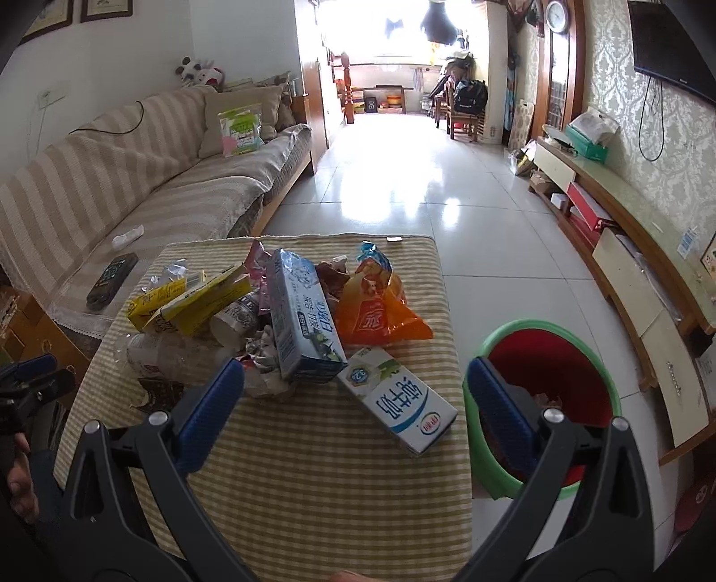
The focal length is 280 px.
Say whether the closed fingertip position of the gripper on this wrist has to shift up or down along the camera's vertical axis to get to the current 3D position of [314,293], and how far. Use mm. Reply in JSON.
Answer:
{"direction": "up", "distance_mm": 23}

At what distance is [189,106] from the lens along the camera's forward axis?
1108 mm

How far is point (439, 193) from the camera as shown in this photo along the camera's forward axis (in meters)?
1.558

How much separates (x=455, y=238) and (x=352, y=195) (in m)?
0.677

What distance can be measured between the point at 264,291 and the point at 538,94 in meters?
2.630

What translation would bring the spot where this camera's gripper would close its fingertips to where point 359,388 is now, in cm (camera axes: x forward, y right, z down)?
(10.1, 0.2, 5.8)

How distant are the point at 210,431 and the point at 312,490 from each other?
0.585 ft

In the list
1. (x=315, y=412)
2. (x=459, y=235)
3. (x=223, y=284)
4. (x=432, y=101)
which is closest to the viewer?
(x=315, y=412)

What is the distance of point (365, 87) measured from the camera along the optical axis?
3.548 metres

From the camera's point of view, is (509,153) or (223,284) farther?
(509,153)

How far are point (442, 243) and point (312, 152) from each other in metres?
1.164

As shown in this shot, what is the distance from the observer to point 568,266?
3.373 ft

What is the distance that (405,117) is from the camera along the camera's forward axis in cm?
350.6

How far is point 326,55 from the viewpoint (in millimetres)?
2005

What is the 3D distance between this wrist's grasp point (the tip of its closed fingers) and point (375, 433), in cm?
14.8

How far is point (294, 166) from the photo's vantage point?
1.340 meters

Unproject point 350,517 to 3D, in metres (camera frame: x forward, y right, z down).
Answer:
(0.170, -0.005, 0.202)

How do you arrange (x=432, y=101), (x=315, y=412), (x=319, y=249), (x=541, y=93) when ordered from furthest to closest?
(x=432, y=101)
(x=541, y=93)
(x=319, y=249)
(x=315, y=412)

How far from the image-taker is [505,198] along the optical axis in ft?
4.933

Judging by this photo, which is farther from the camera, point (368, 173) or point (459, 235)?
point (368, 173)

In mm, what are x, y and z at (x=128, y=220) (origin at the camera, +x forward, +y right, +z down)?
(815, -929, -248)

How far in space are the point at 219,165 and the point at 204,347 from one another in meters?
1.148

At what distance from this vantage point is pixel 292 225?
137.5 cm

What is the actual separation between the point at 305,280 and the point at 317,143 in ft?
6.594

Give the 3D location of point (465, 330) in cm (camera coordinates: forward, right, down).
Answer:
(84.5, 35.8, 16.2)

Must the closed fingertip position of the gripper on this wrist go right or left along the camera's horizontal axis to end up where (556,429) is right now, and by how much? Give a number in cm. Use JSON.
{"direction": "right", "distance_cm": 5.7}

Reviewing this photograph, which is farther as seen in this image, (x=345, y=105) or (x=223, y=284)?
(x=345, y=105)
